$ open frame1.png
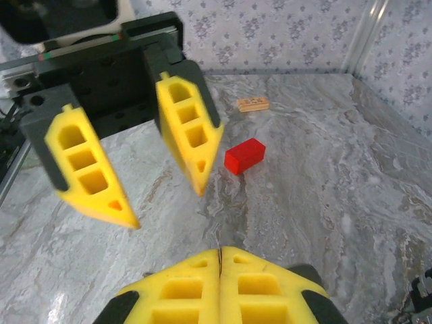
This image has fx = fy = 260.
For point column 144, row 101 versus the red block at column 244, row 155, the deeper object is the red block at column 244, row 155.
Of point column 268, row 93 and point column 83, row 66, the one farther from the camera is point column 268, row 93.
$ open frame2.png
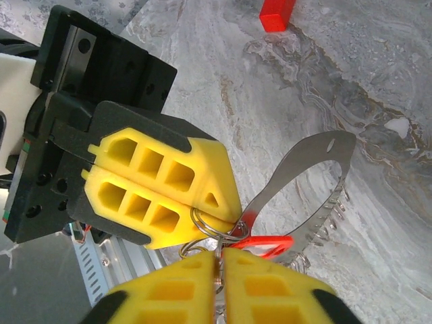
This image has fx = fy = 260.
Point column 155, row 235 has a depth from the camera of 10.9 cm.
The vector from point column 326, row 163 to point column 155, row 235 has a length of 21.7 cm.
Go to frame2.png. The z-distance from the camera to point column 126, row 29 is 54.7 cm.
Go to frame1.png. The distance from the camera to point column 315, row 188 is 39.4 cm.
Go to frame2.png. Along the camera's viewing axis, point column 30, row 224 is 11.8 cm out.
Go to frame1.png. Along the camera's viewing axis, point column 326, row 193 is 38.9 cm out.
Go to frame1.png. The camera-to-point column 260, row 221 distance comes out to 34.6 cm.
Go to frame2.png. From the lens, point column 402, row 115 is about 25.2 cm away.
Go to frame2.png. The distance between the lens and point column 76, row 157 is 11.3 cm.
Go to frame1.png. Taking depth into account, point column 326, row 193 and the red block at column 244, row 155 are 13.3 cm apart.
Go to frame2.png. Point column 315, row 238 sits 25.7 cm from the camera.
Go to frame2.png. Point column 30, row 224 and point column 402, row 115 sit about 30.5 cm from each other.
